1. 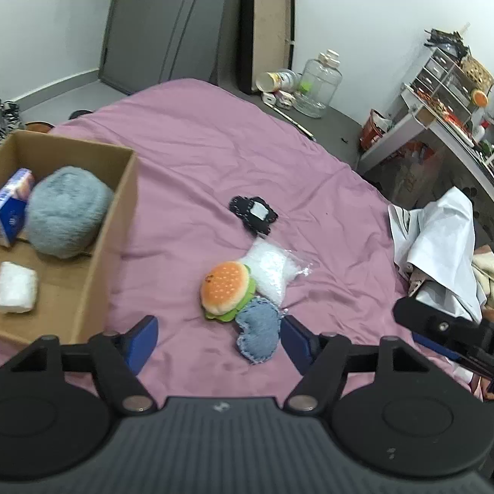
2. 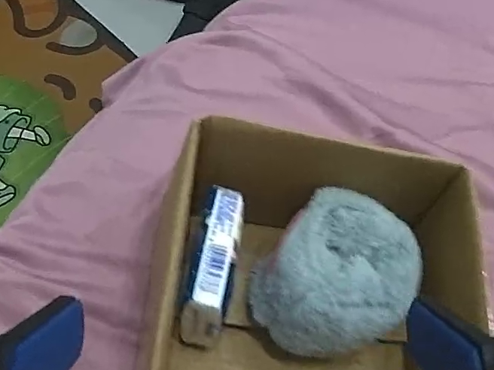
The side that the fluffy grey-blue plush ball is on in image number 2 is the right.
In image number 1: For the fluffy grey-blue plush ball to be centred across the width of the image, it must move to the right.
